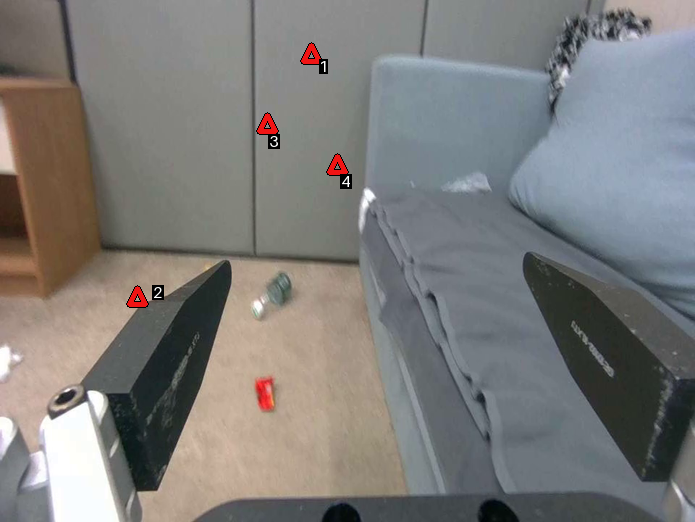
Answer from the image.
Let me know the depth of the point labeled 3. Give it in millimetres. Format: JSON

{"answer_mm": 1191}

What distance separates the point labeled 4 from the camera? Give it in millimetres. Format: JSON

{"answer_mm": 1258}

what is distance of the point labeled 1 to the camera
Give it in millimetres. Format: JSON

{"answer_mm": 1114}

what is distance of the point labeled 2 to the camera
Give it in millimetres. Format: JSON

{"answer_mm": 1090}

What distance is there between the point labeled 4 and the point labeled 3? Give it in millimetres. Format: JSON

{"answer_mm": 260}

